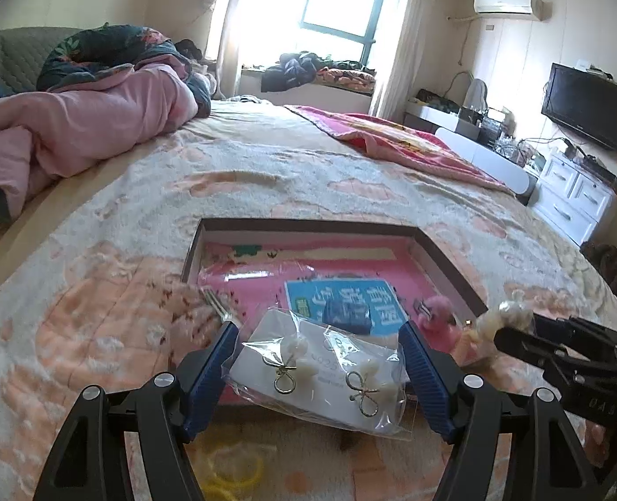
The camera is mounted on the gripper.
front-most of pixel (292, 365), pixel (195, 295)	pixel (292, 365)
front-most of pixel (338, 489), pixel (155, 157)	pixel (338, 489)
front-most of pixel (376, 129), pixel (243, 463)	pixel (243, 463)
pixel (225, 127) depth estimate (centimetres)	84.9
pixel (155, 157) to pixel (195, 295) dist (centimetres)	50.4
